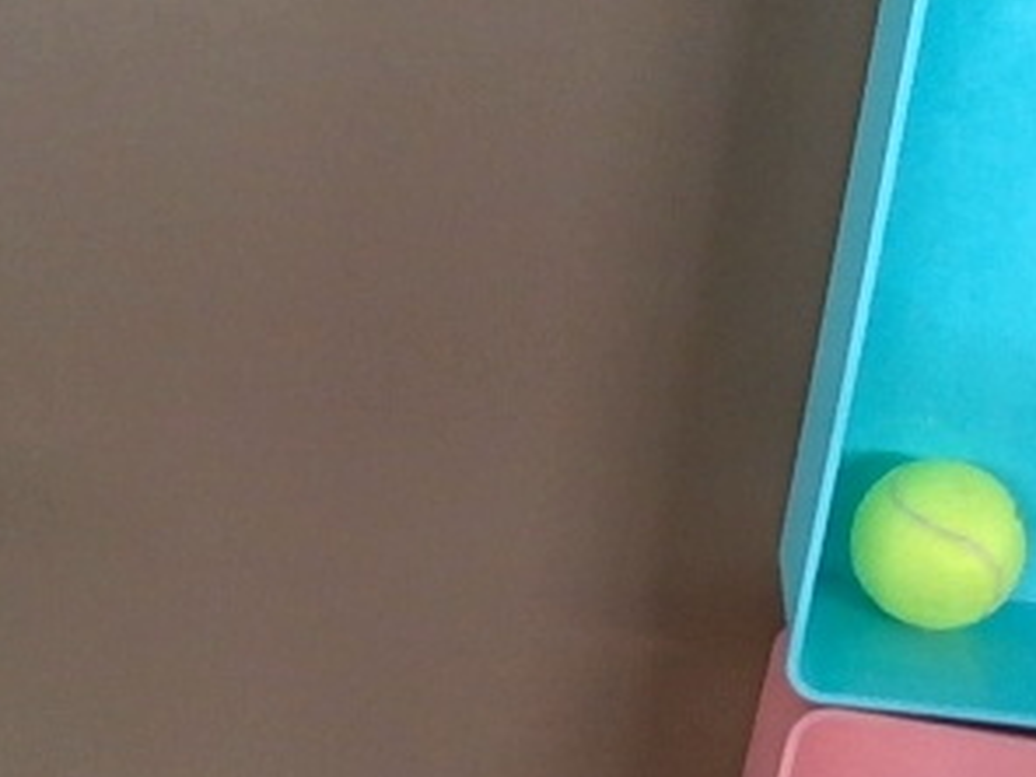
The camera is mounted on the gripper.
Edge to edge, how wide is the ball near (936, 540)?
I'd say 6.3 cm.
What depth would a depth sensor at the camera report for the ball near (936, 540)?
50.7 cm from the camera.
